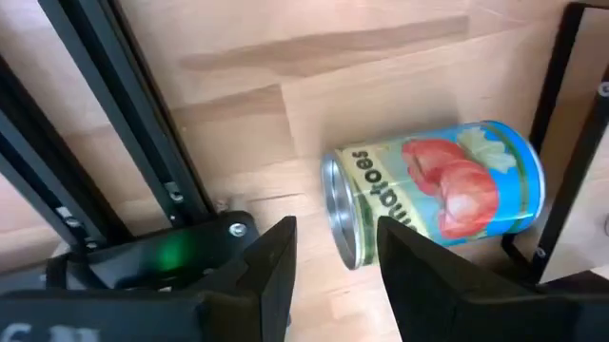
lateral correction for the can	right
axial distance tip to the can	1.5 inches
